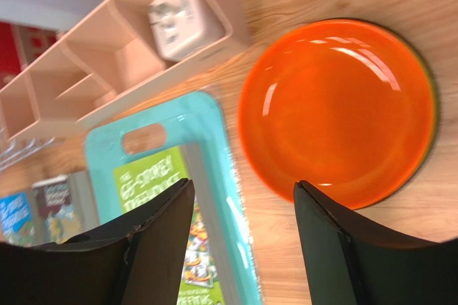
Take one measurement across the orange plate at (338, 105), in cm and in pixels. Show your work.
True size ≈ 15.1 cm
Edges: (240, 100), (435, 124)
Size in the image = √((435 − 240)² + (124 − 100)²) = 196 px
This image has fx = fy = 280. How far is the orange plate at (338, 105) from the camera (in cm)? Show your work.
Distance from the camera = focal length × true size / size in the image = 280 × 15.1 / 196 = 21.6 cm
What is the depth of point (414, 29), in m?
0.21
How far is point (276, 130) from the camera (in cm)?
25.9
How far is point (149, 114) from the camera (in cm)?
35.3
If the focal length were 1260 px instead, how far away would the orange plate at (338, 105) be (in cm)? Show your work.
Distance from the camera = focal length × true size / size in the image = 1260 × 15.1 / 196 = 97.1 cm
